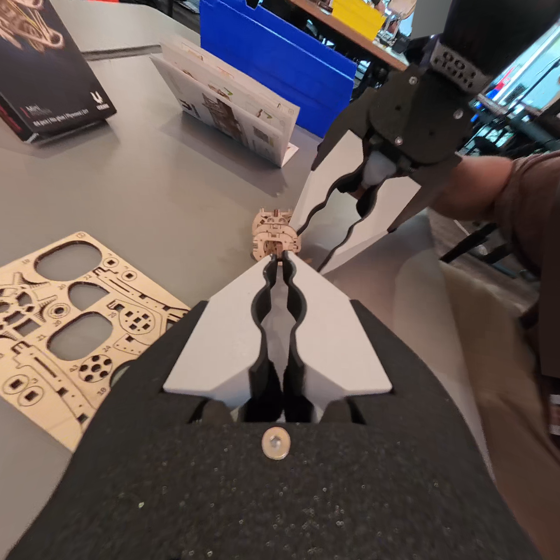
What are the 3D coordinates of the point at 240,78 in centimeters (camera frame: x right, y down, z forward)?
(-4.7, -24.3, 28.2)

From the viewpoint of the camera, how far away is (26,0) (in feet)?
0.628

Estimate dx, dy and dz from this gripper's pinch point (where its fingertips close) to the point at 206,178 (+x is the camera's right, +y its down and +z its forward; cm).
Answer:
(-8.5, -10.4, 12.0)

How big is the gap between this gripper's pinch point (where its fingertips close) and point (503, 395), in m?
0.410

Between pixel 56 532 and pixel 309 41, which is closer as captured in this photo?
pixel 56 532

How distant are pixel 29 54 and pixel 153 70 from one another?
0.242 m

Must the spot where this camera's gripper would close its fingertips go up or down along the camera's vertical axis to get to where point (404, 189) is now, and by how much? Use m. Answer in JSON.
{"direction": "up", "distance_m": 0.055}

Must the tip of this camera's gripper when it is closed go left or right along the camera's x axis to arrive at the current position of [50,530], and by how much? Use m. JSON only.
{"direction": "left", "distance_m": 0.041}

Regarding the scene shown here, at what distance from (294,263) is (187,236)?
0.443ft

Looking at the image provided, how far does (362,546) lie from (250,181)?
31.7cm

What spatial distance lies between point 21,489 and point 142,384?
104 millimetres

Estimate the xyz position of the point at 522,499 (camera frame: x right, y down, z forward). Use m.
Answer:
(0.236, 0.214, 0.229)

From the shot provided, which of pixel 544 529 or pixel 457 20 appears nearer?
pixel 457 20

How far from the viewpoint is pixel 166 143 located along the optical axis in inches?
11.12

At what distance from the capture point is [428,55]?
0.168m

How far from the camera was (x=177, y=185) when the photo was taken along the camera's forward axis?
24.8 centimetres

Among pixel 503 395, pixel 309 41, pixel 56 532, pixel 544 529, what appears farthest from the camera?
pixel 309 41

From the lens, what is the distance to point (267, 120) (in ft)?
0.912

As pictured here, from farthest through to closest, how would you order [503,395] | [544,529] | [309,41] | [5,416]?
[309,41], [503,395], [544,529], [5,416]

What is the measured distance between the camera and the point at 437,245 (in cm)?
187.2

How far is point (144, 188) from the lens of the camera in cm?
22.9

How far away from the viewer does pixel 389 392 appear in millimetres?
64

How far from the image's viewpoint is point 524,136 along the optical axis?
2230 mm

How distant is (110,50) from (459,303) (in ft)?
2.240

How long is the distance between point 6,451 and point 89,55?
18.92 inches

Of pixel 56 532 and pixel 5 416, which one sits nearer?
pixel 56 532

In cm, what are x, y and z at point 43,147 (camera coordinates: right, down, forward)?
(-21.4, -12.0, 21.3)
